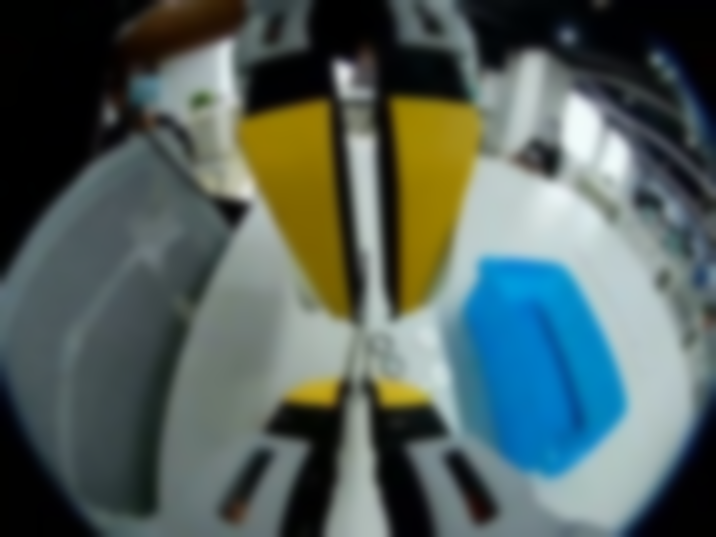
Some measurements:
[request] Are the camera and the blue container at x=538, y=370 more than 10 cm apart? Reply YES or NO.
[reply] YES.
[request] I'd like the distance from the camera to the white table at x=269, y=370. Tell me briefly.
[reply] Approximately 14 cm.
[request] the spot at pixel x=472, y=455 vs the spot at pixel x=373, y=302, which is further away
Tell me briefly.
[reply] My answer is the spot at pixel x=373, y=302.
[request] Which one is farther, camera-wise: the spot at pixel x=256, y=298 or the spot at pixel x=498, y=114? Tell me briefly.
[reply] Farther: the spot at pixel x=498, y=114
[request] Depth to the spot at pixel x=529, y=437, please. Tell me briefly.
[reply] About 9 cm from the camera.
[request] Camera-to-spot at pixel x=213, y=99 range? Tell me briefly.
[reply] The depth is 247 cm.
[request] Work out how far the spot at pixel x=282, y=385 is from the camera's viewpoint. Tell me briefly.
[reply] I'd say 14 cm.
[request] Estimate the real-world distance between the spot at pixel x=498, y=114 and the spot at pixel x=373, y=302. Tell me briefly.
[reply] Around 461 cm.
